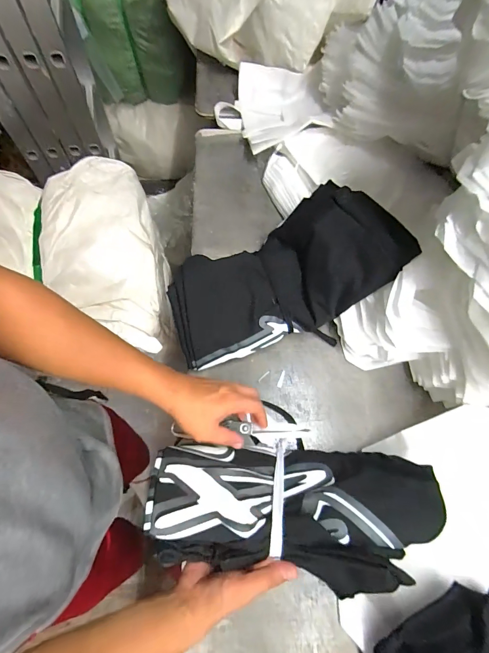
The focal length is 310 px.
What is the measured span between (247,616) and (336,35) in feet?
3.726

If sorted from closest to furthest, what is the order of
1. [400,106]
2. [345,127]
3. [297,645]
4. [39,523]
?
[39,523] < [297,645] < [400,106] < [345,127]

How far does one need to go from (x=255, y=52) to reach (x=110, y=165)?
468 mm

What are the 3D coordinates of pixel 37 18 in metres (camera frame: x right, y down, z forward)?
(-0.525, -0.779, 0.790)

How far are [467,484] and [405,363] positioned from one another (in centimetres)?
21.0

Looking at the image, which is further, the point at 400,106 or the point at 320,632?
the point at 400,106

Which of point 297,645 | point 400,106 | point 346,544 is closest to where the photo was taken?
point 346,544

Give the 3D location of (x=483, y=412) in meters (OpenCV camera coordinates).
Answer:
(0.355, 0.128, 0.463)

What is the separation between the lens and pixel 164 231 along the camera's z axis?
130.1cm

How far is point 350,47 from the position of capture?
661 mm

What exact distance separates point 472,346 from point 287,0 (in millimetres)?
819

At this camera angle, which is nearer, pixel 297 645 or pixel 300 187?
pixel 297 645

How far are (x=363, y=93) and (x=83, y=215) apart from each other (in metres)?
0.672

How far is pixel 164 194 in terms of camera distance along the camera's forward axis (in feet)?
5.748

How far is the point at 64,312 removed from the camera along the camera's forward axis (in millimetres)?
347

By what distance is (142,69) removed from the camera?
4.255 feet

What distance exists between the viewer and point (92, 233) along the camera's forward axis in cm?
71.0

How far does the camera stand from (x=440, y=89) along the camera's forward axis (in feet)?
1.770

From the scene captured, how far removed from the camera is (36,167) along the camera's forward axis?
1149 millimetres

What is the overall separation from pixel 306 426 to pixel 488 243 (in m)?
0.371

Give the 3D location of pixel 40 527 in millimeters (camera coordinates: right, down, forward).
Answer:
(-185, 181, 281)

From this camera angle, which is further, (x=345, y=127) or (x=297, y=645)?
(x=345, y=127)

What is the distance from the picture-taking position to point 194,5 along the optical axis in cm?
81.7
